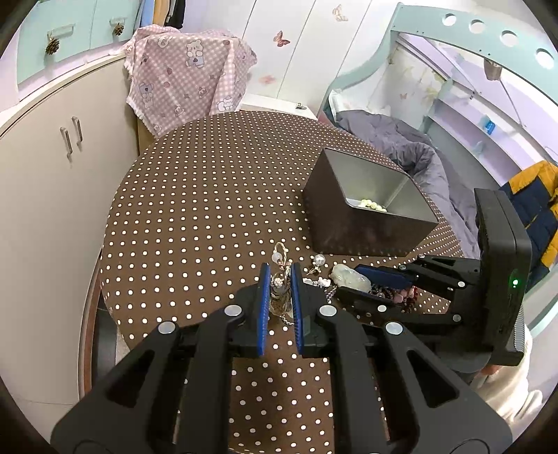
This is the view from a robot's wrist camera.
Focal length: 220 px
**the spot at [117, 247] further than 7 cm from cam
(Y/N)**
Y

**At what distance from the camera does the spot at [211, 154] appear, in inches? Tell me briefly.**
The spot at [211, 154] lies at roughly 10.6 in from the camera.

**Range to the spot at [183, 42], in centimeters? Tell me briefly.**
The spot at [183, 42] has a depth from the camera of 60.1 cm.

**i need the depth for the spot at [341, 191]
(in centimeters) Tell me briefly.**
In this image, the depth of the spot at [341, 191] is roughly 17.6 cm.

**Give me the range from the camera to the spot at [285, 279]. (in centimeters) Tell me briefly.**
The spot at [285, 279] sits 12.5 cm from the camera.

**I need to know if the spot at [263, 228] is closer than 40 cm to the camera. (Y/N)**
Y

